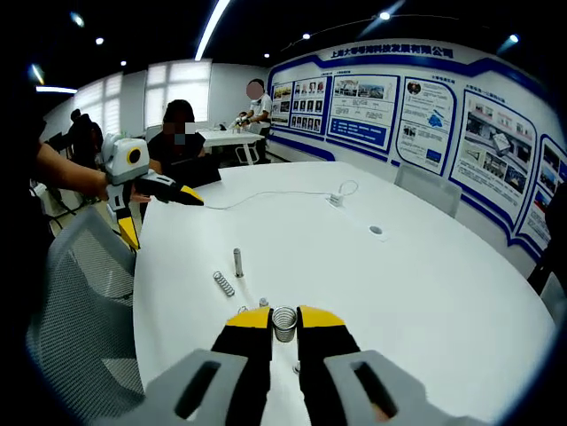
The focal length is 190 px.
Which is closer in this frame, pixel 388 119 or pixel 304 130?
pixel 388 119

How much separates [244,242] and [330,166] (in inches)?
33.98

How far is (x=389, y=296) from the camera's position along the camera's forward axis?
0.960ft

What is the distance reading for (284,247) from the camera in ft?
1.313

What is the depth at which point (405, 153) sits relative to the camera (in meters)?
1.792

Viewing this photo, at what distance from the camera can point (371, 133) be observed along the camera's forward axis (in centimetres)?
211.7

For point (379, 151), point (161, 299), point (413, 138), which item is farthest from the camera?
point (379, 151)

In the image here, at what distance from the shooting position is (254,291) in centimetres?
29.1

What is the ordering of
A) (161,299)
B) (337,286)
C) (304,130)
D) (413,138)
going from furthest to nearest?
(304,130), (413,138), (337,286), (161,299)

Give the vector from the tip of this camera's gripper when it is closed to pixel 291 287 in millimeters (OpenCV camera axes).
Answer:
(4, 54, 182)

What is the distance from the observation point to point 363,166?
7.897 ft

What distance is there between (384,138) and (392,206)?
1821 mm

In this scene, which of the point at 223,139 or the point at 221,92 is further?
the point at 221,92

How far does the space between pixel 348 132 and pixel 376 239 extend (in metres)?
2.500

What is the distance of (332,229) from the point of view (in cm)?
47.8

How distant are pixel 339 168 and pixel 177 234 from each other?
966 millimetres

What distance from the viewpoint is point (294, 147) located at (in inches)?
148.55

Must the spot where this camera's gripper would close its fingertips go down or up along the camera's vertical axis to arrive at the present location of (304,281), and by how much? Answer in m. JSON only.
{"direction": "down", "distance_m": 0.049}

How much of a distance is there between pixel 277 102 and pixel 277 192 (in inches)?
165.28

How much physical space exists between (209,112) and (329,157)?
3.139 metres

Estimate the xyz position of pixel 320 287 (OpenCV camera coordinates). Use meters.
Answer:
(0.059, 0.119, 0.312)

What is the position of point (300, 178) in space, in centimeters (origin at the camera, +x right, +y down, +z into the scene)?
(6.1, -18.0, 80.8)

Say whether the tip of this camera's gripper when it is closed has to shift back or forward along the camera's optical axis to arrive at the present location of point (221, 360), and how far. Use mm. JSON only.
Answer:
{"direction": "back", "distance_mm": 77}

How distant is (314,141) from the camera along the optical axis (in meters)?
3.179

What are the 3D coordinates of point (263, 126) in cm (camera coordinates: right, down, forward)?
(-35.1, -139.2, 252.8)

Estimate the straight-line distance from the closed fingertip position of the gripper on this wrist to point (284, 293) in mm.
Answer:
180

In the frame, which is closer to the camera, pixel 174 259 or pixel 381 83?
pixel 174 259
